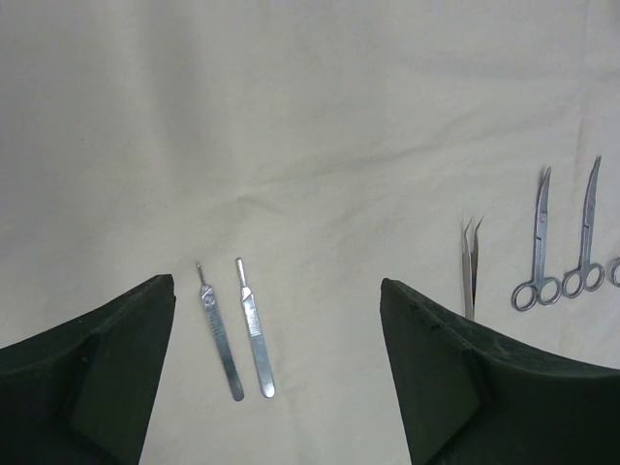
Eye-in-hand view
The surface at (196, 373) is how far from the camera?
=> around 31.4 centimetres
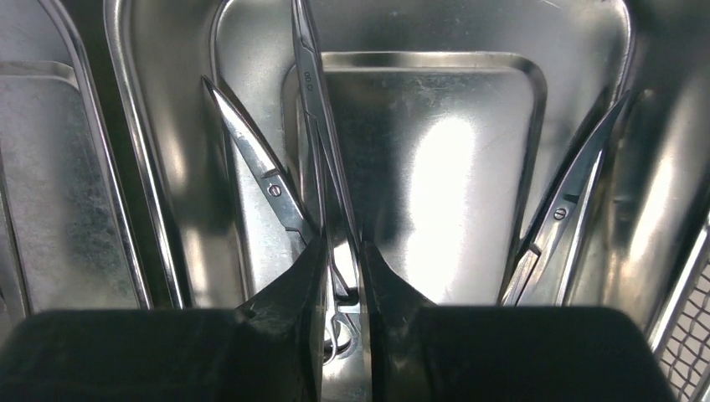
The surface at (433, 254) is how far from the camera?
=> around 15.7 centimetres
